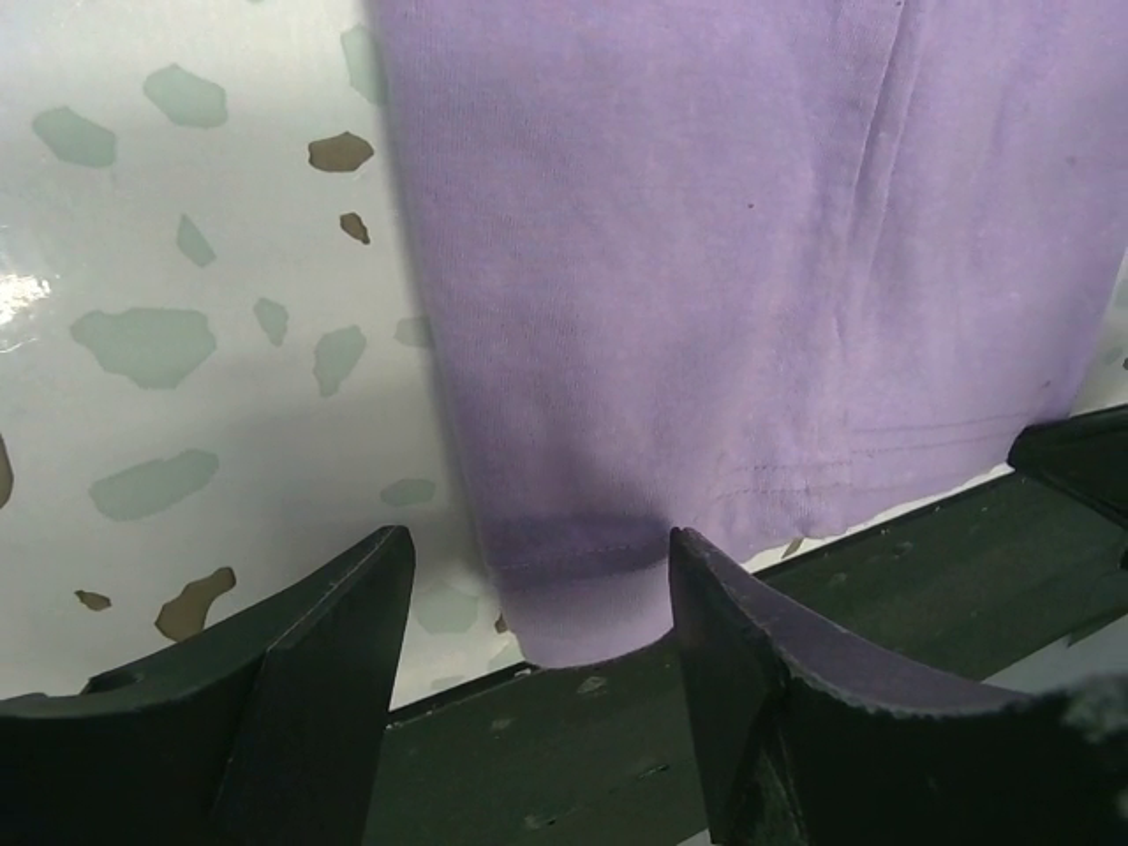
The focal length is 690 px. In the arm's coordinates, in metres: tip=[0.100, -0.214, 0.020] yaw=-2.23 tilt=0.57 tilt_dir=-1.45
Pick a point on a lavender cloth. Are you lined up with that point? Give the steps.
Lavender cloth: pixel (765, 259)
Spot straight below the gripper: (516, 513)
Gap right in the image ≈ 0.063 m
Gap up in the image ≈ 0.053 m
Image right, in the arm's axes = (cos(yaw), sin(yaw)) = (cos(-2.23), sin(-2.23)) = (-0.612, -0.790)
Image up, in the arm's axes = (-sin(yaw), cos(yaw)) = (0.790, -0.612)
Move = gap right · image right + gap up · image up = 0.063 · (-0.612, -0.790) + 0.053 · (0.790, -0.612) = (0.003, -0.082) m
Target = tip + move = (0.100, -0.214) + (0.003, -0.082) = (0.103, -0.296) m
Length of the move = √(0.003² + (-0.082)²) = 0.082 m
Lined up (within 0.02 m)? 0.082 ≥ 0.02, so no
